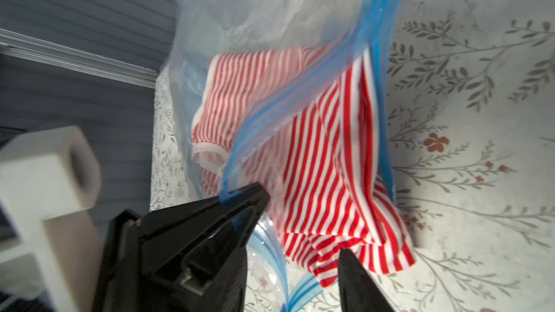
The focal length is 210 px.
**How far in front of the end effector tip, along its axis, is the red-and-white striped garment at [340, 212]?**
58 mm

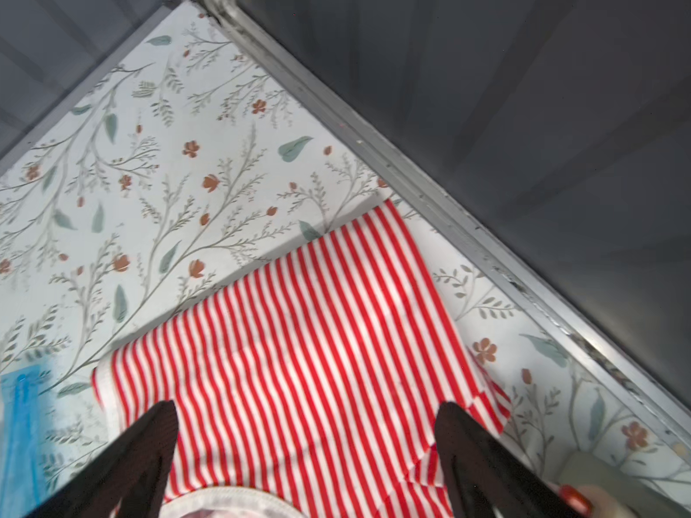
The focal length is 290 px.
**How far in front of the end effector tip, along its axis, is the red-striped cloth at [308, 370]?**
99 mm

